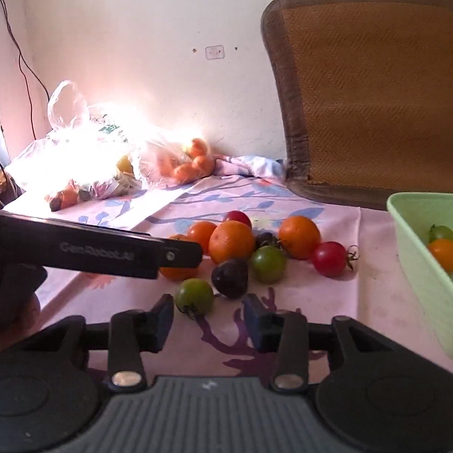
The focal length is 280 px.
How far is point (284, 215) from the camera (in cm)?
30.5
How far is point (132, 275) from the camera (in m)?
0.137
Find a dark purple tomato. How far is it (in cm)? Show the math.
Position in the image: (230, 277)
Endpoints: (229, 260), (229, 298)
Span in the image = 298 - 260 = 38 px
Physical span: about 2.8 cm
Depth = focal length * physical span / span in the image = 280 * 2.8 / 38 = 20.6 cm
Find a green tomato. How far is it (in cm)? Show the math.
Position in the image: (194, 296)
Endpoints: (186, 314), (205, 281)
Span in the image = sqrt((205 - 186)^2 + (314 - 281)^2) = 38 px
Physical span: about 2.7 cm
Depth = focal length * physical span / span in the image = 280 * 2.7 / 38 = 19.9 cm
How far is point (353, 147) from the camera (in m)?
0.350
